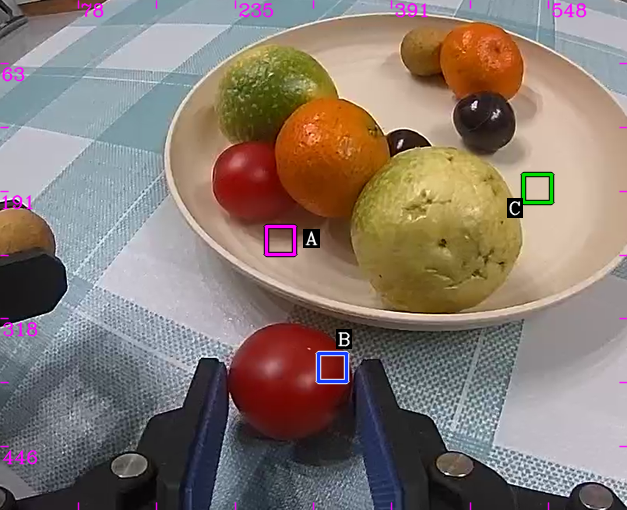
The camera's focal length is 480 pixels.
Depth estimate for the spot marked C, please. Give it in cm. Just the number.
17.9
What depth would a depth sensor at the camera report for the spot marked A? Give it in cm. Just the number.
17.2
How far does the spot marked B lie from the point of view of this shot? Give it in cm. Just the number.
11.6
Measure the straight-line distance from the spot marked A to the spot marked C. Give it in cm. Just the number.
10.7
